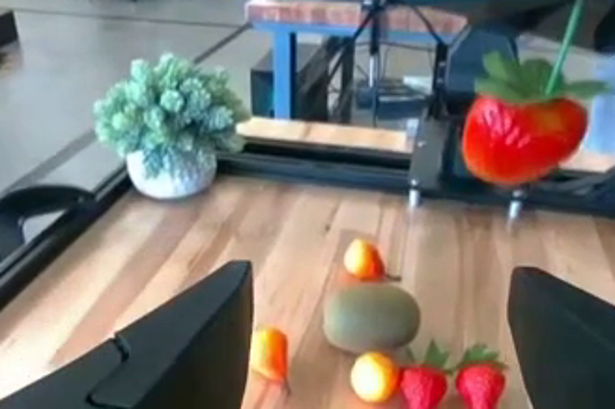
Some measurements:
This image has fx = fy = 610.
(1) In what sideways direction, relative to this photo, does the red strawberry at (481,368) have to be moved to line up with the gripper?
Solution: left
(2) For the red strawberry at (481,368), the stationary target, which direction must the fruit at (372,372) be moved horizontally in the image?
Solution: right
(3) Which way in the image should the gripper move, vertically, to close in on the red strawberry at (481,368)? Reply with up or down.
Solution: down
